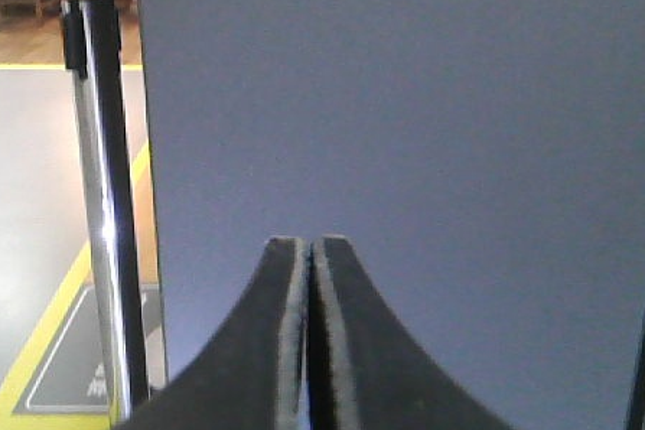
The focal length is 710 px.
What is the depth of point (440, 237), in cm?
53.6
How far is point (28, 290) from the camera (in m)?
1.779
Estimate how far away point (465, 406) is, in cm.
7.3
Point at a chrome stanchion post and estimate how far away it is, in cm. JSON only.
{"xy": [90, 18], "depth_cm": 83.7}
